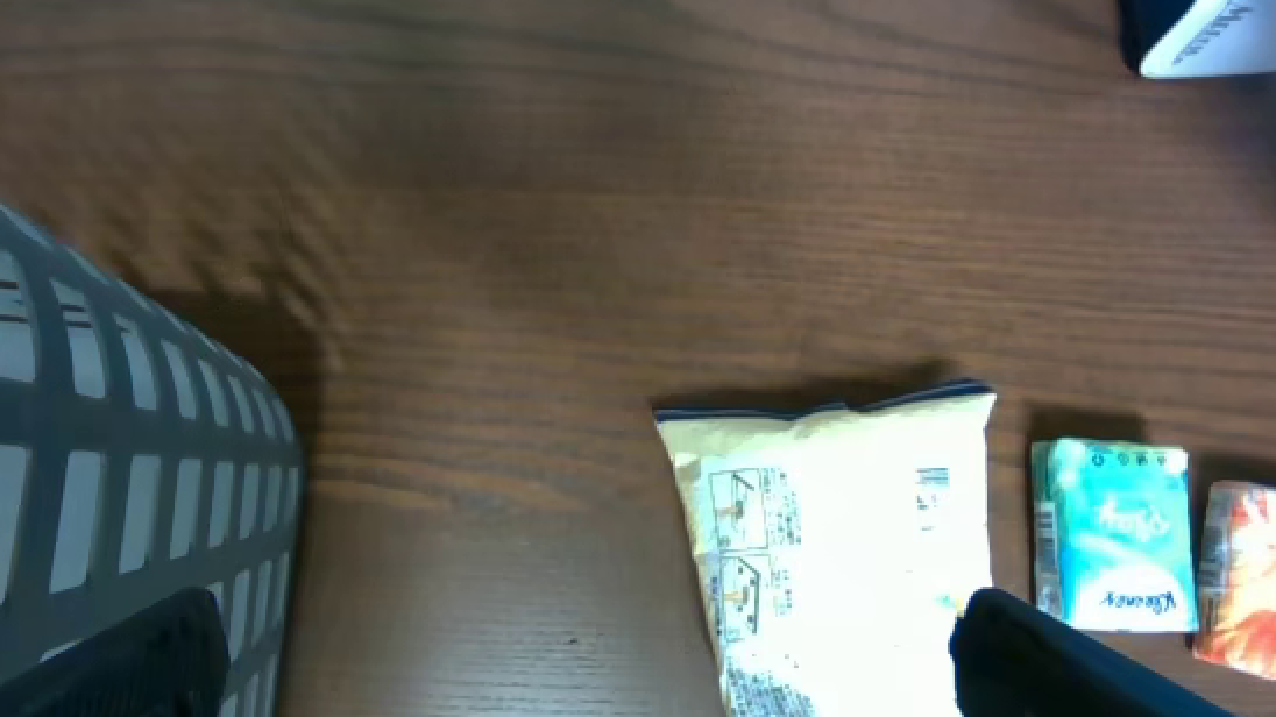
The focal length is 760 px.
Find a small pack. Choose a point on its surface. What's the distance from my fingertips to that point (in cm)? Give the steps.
Where the fingertips would meet: at (575, 634), depth ≈ 9.5 cm
Small pack: at (1258, 636), depth ≈ 29.2 cm
Ahead = object depth - fingertip depth = 29.2 - 9.5 = 19.7 cm
Right of the fingertips ≈ 26.4 cm
Down from the fingertips ≈ 7.1 cm
Straight-line distance = sqrt(ahead^2 + right^2 + down^2) = sqrt(19.7^2 + 26.4^2 + 7.1^2) = 33.7 cm
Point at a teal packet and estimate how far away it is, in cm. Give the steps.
Position in the image: (1114, 552)
Edge pixels: (1111, 444), (1116, 630)
Span in pixels = sqrt((1116 - 1111)^2 + (630 - 444)^2) = 186 px
Real span ≈ 7.2 cm
Distance = focal length * real span / span in pixels = 760 * 7.2 / 186 = 29.4 cm
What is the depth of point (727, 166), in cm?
34.5
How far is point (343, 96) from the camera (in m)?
0.349
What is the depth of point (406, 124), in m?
0.347
